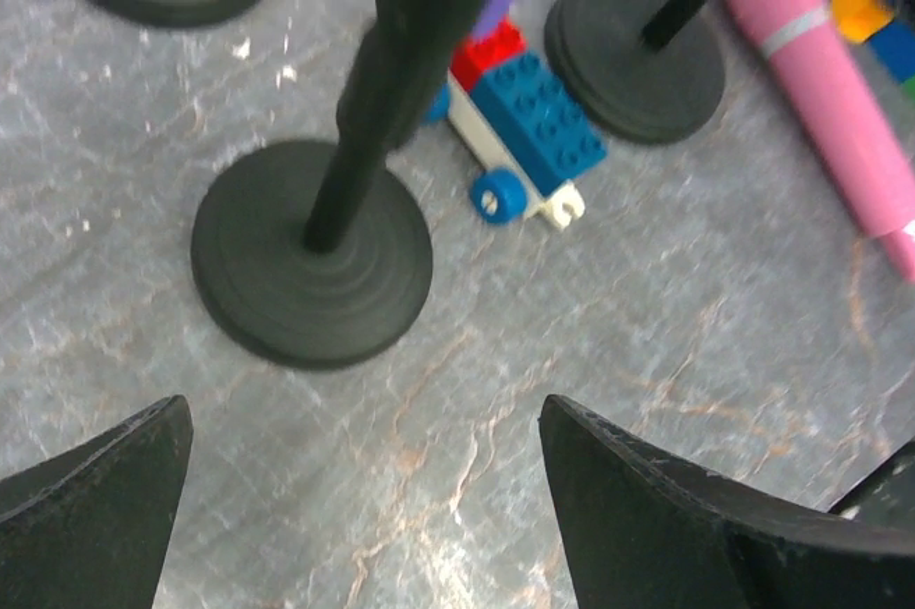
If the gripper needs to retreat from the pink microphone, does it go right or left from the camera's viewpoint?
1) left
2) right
1) left

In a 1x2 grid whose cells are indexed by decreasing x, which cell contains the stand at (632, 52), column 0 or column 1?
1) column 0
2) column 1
1) column 0

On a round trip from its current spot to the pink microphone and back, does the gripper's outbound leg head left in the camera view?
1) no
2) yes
1) no

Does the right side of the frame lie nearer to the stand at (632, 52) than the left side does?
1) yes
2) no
1) yes

